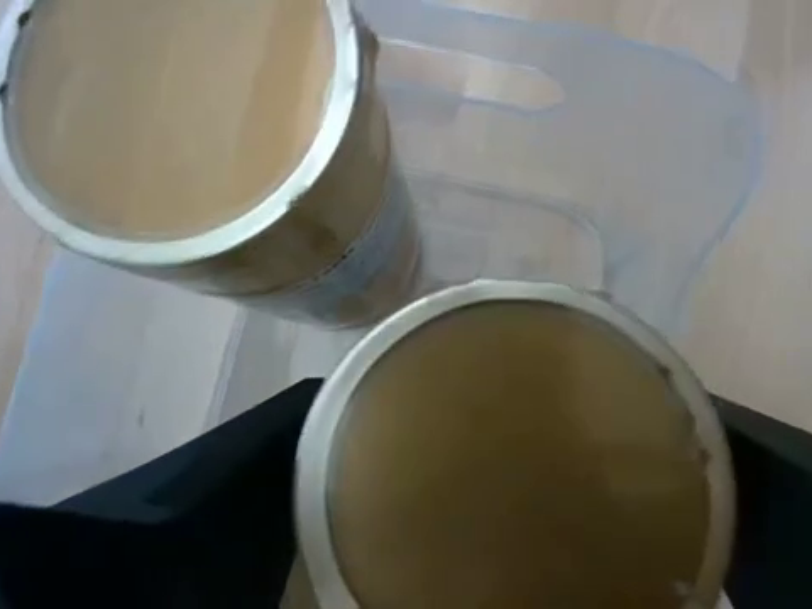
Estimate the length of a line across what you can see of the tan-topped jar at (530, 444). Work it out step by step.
True span ≈ 5.9 cm
Edge pixels: (300, 444), (724, 444)
Span in pixels = 724 - 300 = 424 px
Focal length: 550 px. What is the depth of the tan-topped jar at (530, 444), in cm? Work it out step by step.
Depth = focal length × true span / span in pixels = 550 × 5.9 / 424 = 7.7 cm
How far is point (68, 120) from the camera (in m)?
0.081
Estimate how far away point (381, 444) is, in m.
0.077
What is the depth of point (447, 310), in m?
0.079
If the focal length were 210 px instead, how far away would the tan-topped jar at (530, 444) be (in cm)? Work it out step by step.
Depth = focal length × true span / span in pixels = 210 × 5.9 / 424 = 2.9 cm
